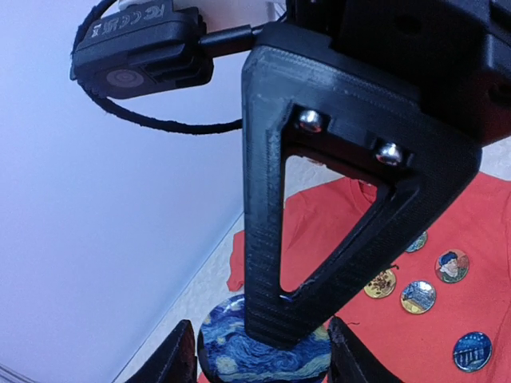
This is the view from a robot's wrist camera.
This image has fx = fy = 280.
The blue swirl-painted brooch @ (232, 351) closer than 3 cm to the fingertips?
Yes
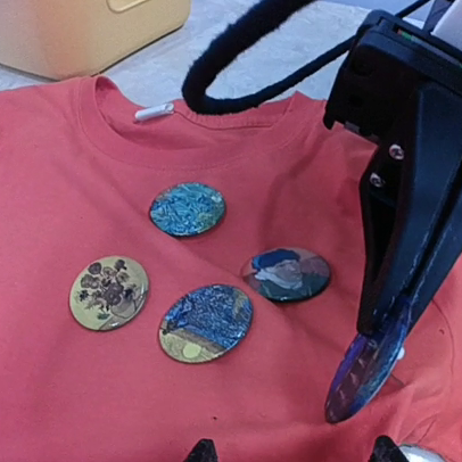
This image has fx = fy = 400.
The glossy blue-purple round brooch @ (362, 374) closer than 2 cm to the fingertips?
No
